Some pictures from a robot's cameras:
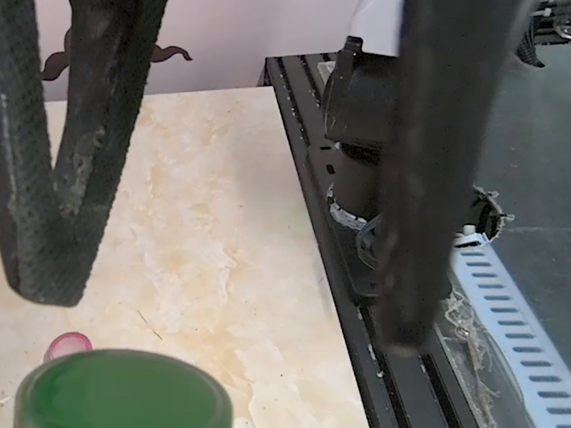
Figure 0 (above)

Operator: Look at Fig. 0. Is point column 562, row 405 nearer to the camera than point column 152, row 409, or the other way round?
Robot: Point column 152, row 409
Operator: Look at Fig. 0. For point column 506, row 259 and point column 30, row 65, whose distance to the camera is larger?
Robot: Point column 506, row 259
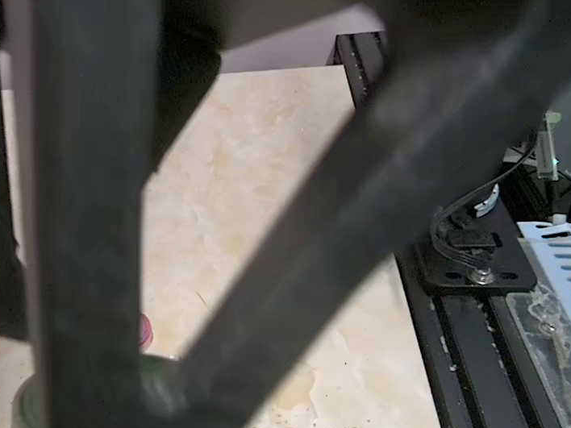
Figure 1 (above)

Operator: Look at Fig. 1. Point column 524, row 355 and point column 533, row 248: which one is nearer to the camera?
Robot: Point column 524, row 355
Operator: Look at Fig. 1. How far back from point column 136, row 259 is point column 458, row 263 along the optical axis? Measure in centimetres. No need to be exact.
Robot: 41 cm
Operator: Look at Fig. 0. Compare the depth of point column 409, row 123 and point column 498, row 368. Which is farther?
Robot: Point column 498, row 368
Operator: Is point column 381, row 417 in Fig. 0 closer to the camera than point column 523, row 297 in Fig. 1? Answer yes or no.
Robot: Yes
